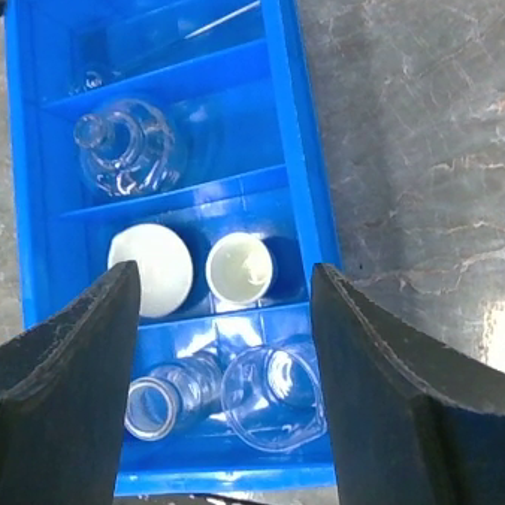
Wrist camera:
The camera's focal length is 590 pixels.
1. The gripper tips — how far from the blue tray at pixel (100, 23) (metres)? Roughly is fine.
0.37 meters.
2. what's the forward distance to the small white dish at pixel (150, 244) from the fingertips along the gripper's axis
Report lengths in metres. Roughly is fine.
0.16 meters.
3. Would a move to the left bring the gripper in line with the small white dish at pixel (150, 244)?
Yes.
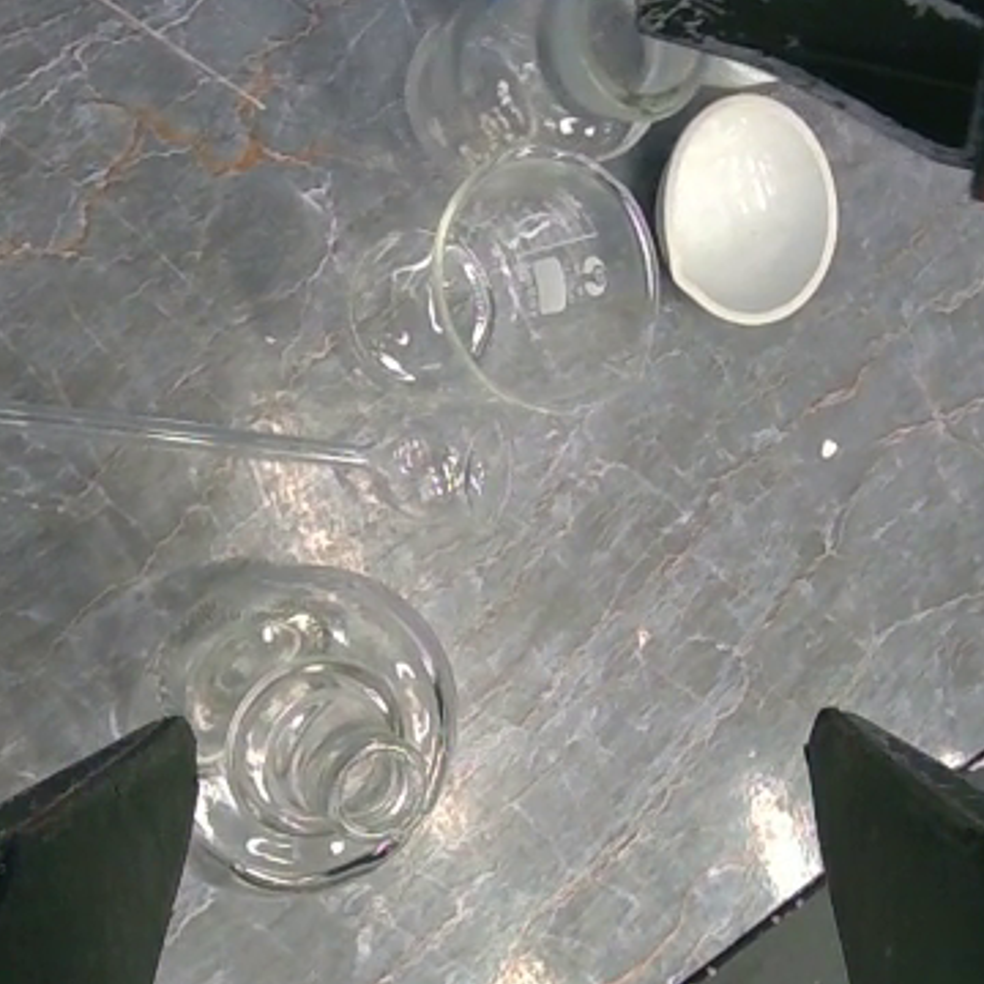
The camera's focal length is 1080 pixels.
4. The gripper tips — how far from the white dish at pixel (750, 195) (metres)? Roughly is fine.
0.24 meters.
